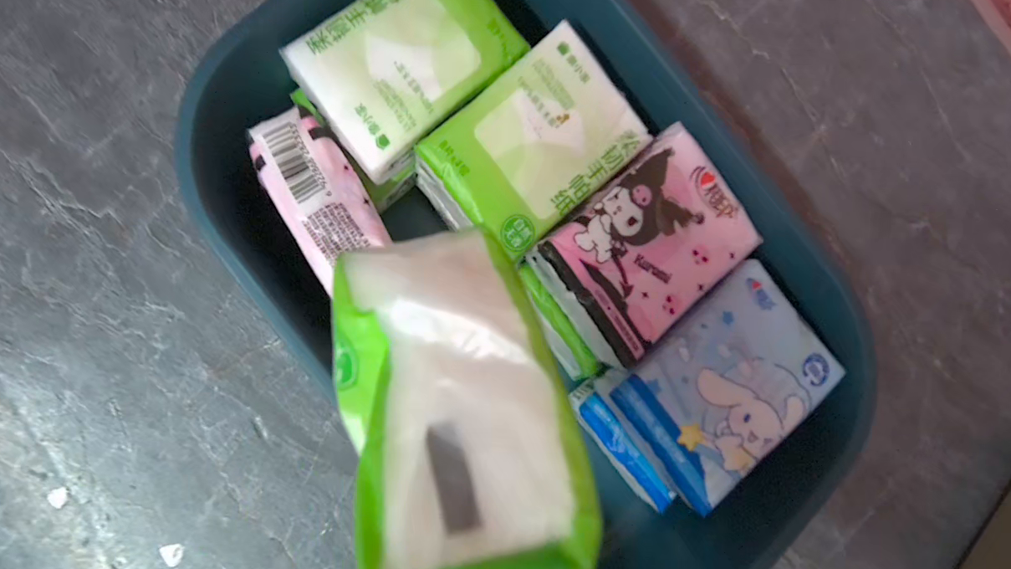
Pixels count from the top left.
### longest dimension the pink cartoon-print packet at (x=655, y=238)
Answer in a sentence.
The true length of the pink cartoon-print packet at (x=655, y=238), not its pixel size, is 73 millimetres.

### I need the width of the pink cartoon-print packet at (x=655, y=238). Answer in a sentence.
The pink cartoon-print packet at (x=655, y=238) is roughly 52 millimetres across.

### depth from camera for the pink cartoon-print packet at (x=655, y=238)
Answer in a sentence.
Seen from the camera, the pink cartoon-print packet at (x=655, y=238) lies at a depth of 205 millimetres.

